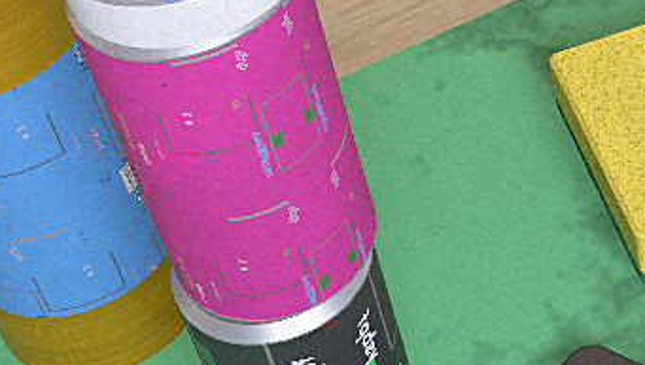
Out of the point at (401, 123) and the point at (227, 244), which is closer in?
point at (227, 244)
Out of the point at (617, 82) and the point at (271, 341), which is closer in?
point at (271, 341)
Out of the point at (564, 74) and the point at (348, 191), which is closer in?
point at (348, 191)
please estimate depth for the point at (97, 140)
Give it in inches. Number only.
25.8
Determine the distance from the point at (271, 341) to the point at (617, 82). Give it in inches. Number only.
9.0
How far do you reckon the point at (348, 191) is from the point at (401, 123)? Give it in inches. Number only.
9.4
